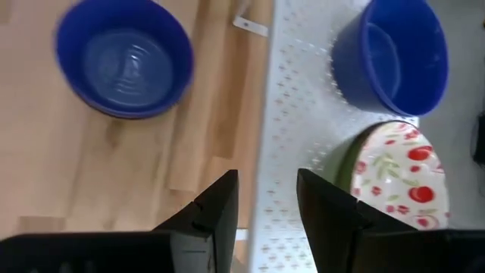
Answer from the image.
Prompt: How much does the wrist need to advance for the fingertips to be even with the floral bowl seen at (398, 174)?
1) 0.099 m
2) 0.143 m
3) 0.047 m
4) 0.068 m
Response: 1)

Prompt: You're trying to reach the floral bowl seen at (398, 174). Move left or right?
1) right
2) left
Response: 1)

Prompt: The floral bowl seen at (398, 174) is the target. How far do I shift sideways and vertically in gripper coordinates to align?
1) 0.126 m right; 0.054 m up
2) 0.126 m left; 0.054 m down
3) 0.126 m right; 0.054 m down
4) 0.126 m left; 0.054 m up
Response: 3)

